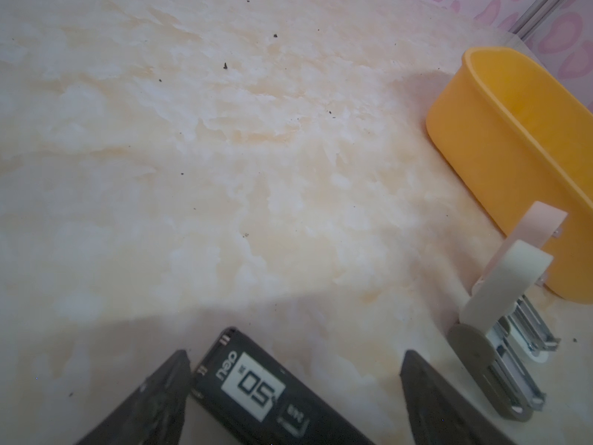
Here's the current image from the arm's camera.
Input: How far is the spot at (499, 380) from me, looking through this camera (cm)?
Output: 15.4 centimeters.
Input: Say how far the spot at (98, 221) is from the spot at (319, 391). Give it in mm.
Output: 144 millimeters.
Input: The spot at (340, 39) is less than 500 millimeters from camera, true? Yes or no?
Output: Yes.
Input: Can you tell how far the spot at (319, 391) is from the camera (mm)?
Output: 130 millimeters.
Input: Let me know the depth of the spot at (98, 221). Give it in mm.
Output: 131 millimeters.
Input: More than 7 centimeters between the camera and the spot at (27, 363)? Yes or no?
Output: Yes.
